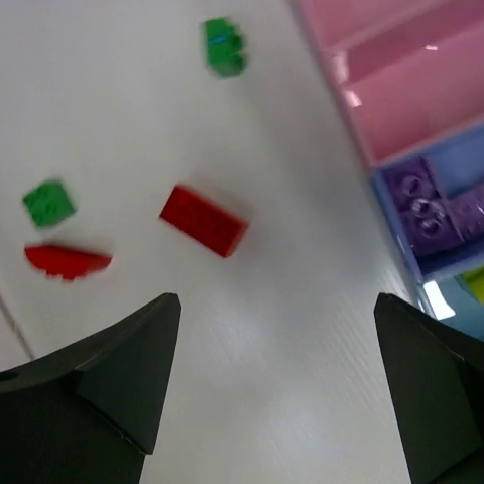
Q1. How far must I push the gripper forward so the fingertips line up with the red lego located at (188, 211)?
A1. Around 15 cm.

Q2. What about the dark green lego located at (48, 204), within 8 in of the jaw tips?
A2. No.

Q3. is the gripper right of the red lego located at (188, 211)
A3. Yes.

